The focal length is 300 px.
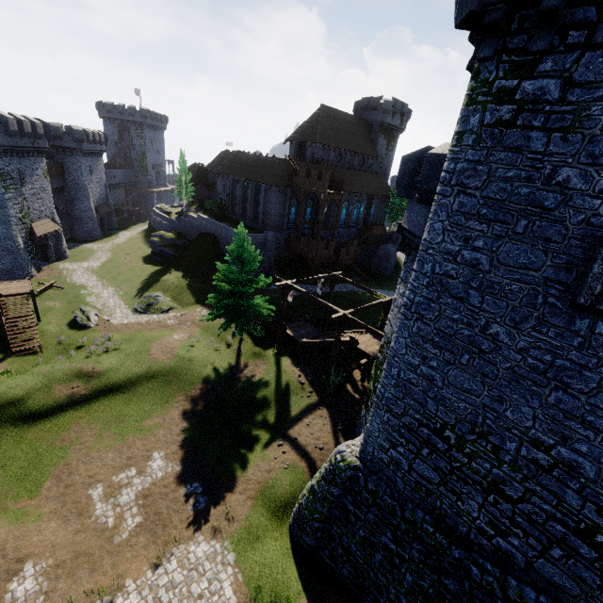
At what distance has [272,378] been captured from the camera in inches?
922

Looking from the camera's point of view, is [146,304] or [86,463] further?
[146,304]

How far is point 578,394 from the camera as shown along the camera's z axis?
21.6ft

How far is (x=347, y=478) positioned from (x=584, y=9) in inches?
560

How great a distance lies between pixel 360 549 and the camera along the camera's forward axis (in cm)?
1169

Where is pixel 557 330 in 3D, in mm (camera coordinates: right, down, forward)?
(5637, 633, 6645)

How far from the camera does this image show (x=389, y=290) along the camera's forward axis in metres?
48.7

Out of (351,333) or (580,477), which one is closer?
(580,477)

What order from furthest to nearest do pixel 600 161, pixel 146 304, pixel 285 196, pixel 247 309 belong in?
pixel 285 196 → pixel 146 304 → pixel 247 309 → pixel 600 161

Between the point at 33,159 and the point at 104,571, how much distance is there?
1756 inches

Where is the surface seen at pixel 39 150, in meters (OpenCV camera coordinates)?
(-32.15, -18.53, 36.94)

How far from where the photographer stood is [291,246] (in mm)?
40906

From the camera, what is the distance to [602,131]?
5625mm

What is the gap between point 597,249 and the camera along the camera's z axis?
5.87 meters

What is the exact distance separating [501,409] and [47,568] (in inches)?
680

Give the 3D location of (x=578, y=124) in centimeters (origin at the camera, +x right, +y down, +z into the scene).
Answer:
(537, -342, 584)

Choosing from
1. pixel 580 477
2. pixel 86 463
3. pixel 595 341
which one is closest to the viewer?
pixel 595 341

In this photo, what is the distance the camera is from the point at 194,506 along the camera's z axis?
14.8 metres

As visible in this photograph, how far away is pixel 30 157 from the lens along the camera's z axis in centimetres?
3603

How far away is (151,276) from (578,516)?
4396 cm

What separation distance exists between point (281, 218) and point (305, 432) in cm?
2932

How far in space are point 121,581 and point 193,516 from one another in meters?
3.26

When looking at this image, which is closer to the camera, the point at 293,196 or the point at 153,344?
the point at 153,344
